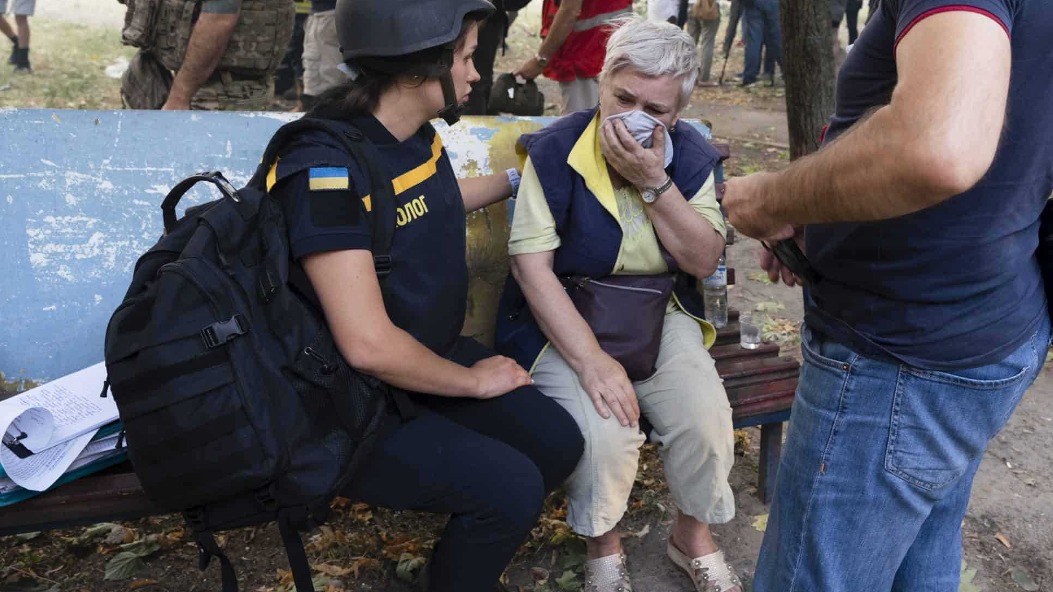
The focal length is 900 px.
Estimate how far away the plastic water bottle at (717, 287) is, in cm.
310.9
